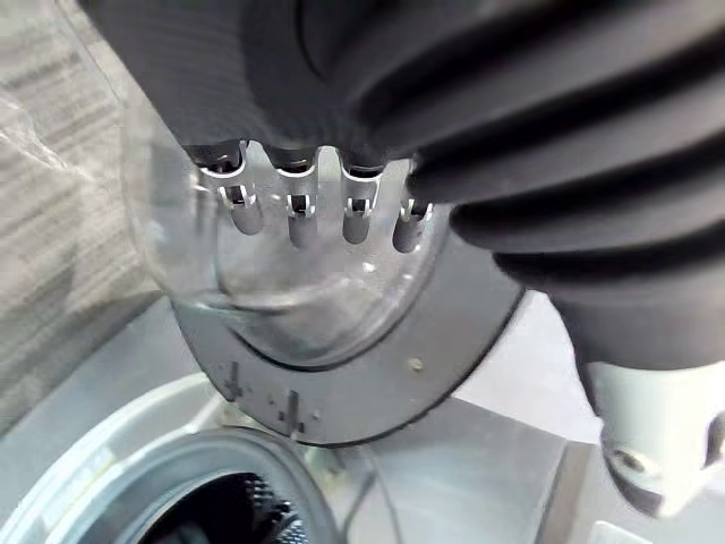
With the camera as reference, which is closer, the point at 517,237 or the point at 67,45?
the point at 517,237

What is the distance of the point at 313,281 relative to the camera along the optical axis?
0.227 meters

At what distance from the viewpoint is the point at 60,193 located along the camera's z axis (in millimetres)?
504

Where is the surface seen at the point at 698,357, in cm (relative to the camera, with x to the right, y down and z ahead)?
(7.4, 1.7, 7.8)

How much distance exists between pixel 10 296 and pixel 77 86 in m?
0.315

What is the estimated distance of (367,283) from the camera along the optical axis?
21.5 cm

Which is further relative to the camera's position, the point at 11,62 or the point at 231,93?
the point at 11,62

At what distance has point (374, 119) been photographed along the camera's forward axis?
0.068m

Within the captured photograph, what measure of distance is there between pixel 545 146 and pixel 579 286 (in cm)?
3.0

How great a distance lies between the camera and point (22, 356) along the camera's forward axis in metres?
0.507

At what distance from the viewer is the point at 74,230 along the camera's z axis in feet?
1.728

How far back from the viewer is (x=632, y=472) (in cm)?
11.0

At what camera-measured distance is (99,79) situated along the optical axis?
50.1cm

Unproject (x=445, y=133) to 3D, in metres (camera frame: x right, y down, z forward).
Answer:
(0.013, -0.027, 0.062)

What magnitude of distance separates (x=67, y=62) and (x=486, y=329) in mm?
652

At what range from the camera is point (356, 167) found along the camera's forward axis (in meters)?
0.129

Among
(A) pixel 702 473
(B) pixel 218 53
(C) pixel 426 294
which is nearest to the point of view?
(B) pixel 218 53

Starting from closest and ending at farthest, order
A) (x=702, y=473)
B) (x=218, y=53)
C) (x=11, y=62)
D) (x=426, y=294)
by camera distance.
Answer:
(x=218, y=53), (x=702, y=473), (x=426, y=294), (x=11, y=62)

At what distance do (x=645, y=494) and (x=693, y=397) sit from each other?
0.161ft

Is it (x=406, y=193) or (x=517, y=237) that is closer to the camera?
(x=517, y=237)

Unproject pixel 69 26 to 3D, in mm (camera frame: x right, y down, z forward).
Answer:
(-416, -351, 462)

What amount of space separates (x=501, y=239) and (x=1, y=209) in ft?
2.175
